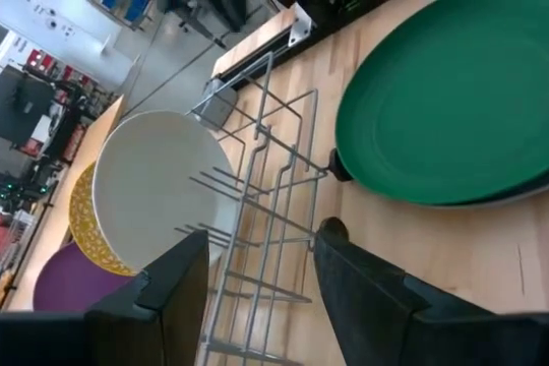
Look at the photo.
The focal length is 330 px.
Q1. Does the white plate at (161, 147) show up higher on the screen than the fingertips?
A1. yes

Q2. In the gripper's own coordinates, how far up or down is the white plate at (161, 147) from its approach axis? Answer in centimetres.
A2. down by 5.0cm

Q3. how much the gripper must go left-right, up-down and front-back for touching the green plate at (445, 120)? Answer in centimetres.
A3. right by 21.2cm / up by 0.3cm / forward by 24.9cm

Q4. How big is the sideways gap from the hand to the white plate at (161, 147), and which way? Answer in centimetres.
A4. left by 11.0cm

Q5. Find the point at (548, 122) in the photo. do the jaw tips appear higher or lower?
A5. lower

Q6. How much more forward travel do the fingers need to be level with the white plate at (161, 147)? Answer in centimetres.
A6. 35.0cm

